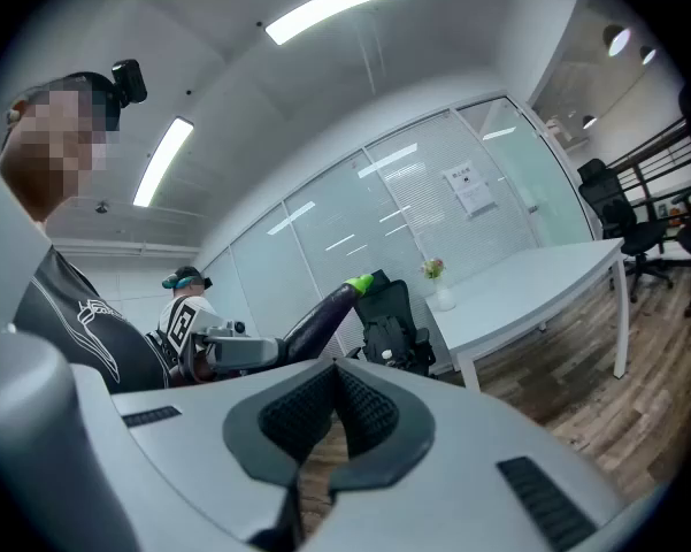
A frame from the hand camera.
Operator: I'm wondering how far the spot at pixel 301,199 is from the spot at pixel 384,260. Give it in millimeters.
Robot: Somewhere around 1162 millimeters.
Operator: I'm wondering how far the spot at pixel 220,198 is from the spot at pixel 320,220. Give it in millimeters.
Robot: Somewhere around 1933 millimeters.
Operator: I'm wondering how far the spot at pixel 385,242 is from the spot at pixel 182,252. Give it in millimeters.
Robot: Somewhere around 3237 millimeters.
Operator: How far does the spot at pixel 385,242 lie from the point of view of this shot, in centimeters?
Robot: 162.1 centimeters, roughly.
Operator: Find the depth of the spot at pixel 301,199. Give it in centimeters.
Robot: Close to 186.9 centimeters.
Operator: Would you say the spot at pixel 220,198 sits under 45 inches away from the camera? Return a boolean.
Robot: false
